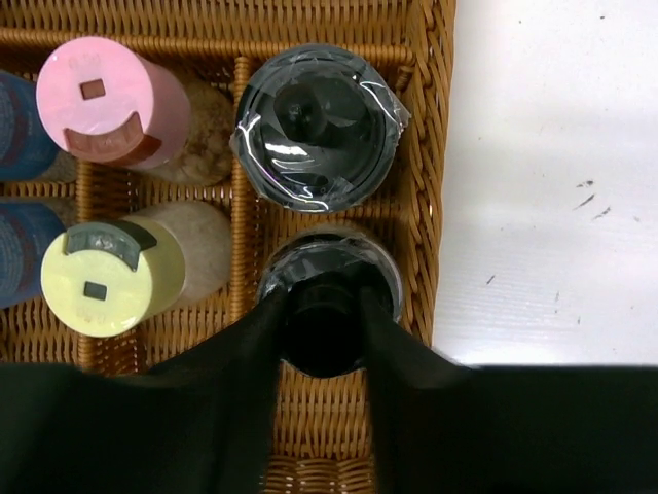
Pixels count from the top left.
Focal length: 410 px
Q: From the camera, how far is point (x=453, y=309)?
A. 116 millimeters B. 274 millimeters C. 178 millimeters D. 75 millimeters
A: B
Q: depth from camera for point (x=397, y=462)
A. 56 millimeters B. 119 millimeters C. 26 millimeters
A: A
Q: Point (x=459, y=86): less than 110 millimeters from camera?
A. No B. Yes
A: A
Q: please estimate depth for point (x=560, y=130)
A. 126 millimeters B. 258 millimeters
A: B
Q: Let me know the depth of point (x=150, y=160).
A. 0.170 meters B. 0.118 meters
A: A
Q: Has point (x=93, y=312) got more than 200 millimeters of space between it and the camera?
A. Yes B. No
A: B
